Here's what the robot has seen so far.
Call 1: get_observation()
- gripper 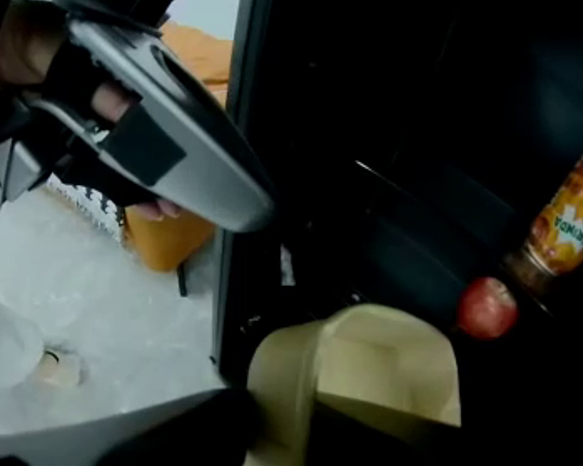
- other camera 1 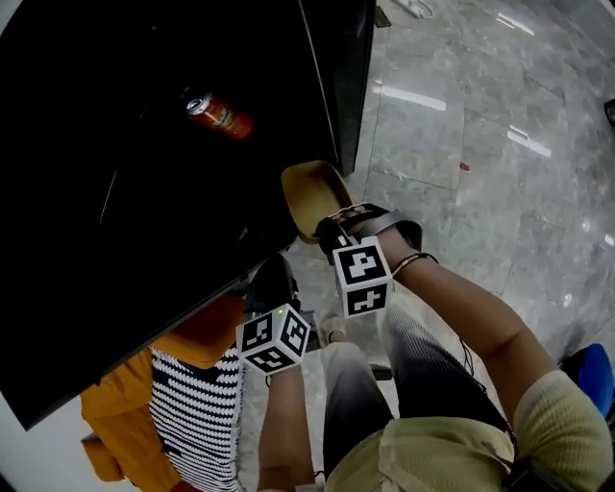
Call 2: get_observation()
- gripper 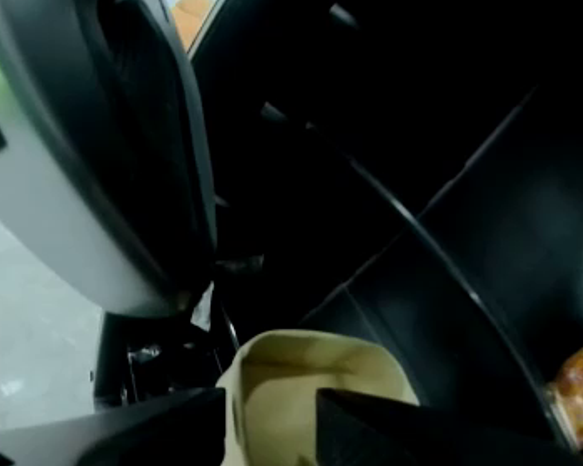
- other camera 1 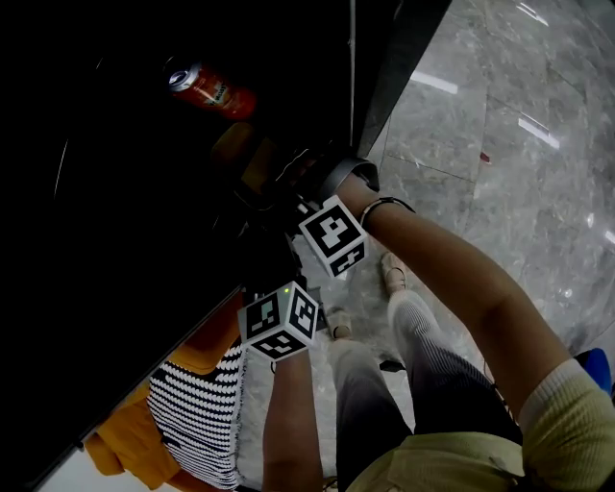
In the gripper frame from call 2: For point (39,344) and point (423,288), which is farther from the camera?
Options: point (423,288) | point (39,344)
point (39,344)
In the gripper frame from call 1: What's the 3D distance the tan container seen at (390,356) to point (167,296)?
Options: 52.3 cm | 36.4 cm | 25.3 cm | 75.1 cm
75.1 cm
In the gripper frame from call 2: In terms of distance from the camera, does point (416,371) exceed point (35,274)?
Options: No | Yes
No
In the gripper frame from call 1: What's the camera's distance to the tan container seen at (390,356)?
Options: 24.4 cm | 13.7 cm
13.7 cm
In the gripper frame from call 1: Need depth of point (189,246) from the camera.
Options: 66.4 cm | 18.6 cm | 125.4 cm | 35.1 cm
66.4 cm
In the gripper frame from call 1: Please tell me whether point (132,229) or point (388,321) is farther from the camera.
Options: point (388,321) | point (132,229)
point (132,229)
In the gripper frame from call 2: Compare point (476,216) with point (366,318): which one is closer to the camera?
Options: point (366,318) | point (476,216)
point (476,216)
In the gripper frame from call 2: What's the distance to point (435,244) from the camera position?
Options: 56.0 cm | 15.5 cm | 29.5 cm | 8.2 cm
29.5 cm
